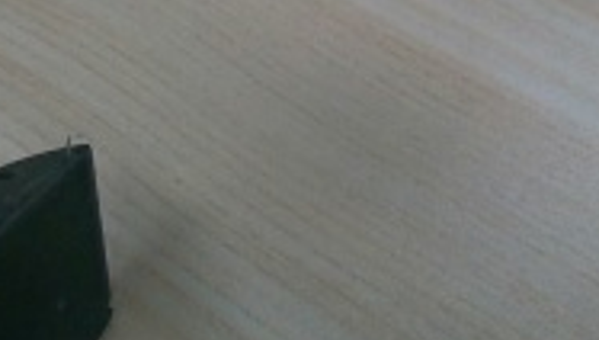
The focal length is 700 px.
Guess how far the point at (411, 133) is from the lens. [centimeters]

~10.7 centimeters

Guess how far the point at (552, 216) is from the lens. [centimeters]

~10.0 centimeters

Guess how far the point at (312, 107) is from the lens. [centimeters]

~11.1 centimeters

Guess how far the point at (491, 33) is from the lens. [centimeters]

~11.3 centimeters

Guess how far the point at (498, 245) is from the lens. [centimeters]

~9.9 centimeters

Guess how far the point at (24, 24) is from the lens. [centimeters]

~12.2 centimeters

